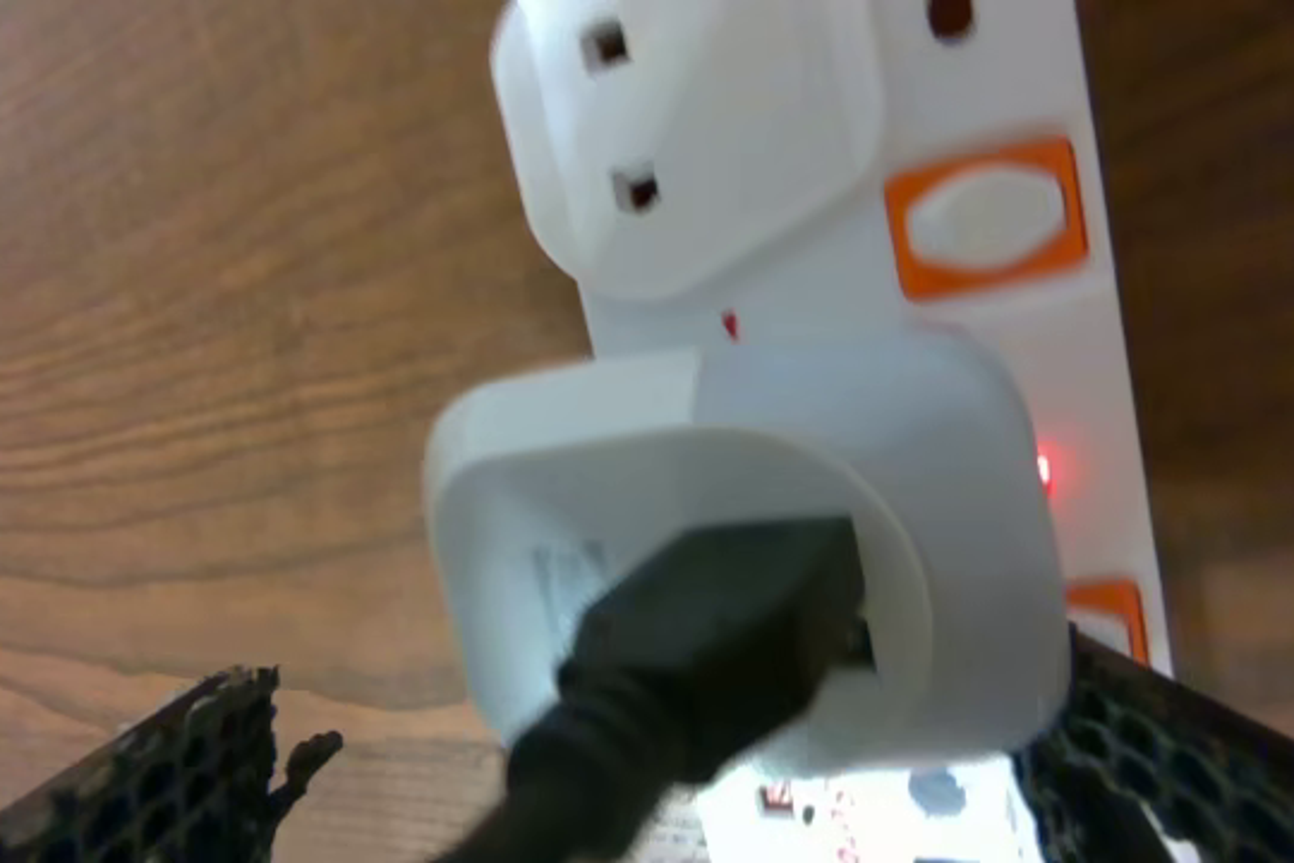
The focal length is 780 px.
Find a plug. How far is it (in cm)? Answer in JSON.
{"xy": [693, 109], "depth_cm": 9.4}
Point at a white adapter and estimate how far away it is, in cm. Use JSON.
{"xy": [607, 454], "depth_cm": 7.5}
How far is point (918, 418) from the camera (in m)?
0.07
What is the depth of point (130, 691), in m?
0.22
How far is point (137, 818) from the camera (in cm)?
6.7
